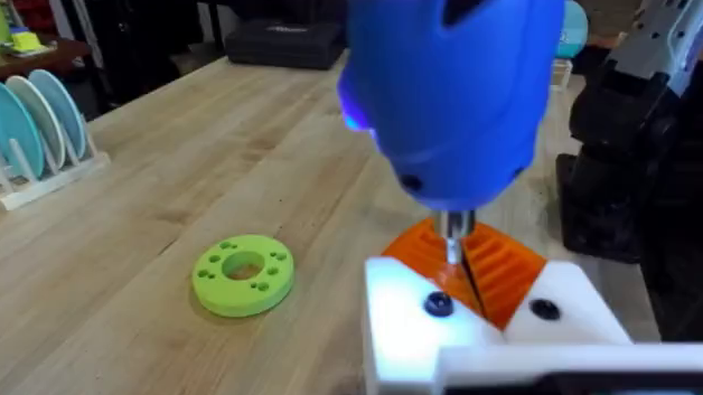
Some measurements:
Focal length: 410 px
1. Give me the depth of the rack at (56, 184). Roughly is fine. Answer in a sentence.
The estimated depth of the rack at (56, 184) from the camera is 494 millimeters.
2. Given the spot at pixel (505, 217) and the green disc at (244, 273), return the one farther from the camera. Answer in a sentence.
Comparing the green disc at (244, 273) and the spot at pixel (505, 217), the more distant object is the spot at pixel (505, 217).
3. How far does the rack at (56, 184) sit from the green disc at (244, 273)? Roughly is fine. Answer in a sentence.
As the crow flies, the green disc at (244, 273) to the rack at (56, 184) is 296 millimeters.
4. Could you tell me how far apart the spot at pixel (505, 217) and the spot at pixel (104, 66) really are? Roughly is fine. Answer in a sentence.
The estimated distance from the spot at pixel (104, 66) to the spot at pixel (505, 217) is 2556 millimeters.
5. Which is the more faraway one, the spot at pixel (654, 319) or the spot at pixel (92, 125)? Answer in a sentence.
Of the spot at pixel (654, 319) and the spot at pixel (92, 125), the camera is farther from the spot at pixel (92, 125).
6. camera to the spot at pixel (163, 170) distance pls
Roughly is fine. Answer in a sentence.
The image puts the spot at pixel (163, 170) at a depth of 533 millimeters.
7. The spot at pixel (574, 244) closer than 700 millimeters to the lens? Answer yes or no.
yes
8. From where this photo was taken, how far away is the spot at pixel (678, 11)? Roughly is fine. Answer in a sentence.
The distance between the lens and the spot at pixel (678, 11) is 357 millimeters.
